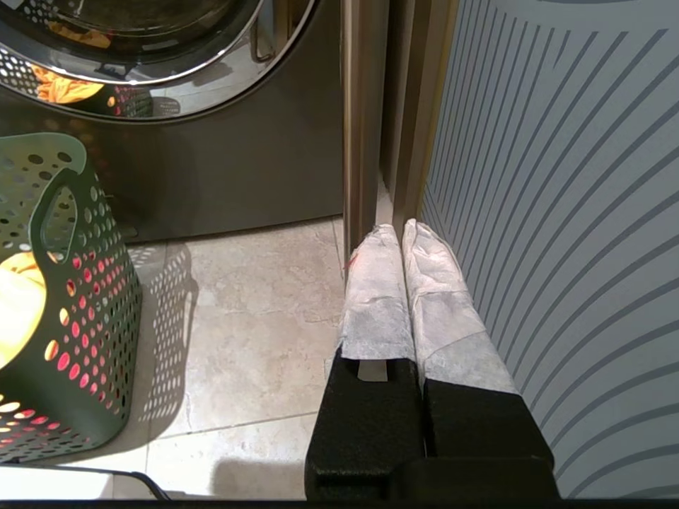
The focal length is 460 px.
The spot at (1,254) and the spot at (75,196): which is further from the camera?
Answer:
The spot at (1,254) is more distant.
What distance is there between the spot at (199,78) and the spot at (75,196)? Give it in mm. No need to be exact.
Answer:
Looks like 233 millimetres.
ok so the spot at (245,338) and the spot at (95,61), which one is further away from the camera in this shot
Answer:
I'd go with the spot at (245,338).
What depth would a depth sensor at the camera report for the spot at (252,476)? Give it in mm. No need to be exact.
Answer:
Estimated at 664 millimetres.
